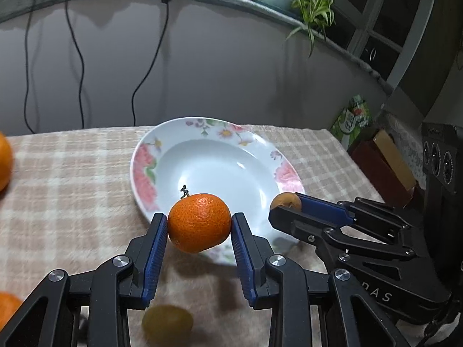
Next, the distance between the checked tablecloth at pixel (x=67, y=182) and the flowered white plate at pixel (x=145, y=171). Roughly is fine. Answer: approx. 81mm
The small orange mandarin: how wide? Roughly is fine. Answer: approx. 35mm
Which one is deeper in the image, the checked tablecloth or the yellow-green fruit? Answer: the checked tablecloth
The small orange mandarin is how far from the camera? Roughly is fine. Answer: approx. 108mm
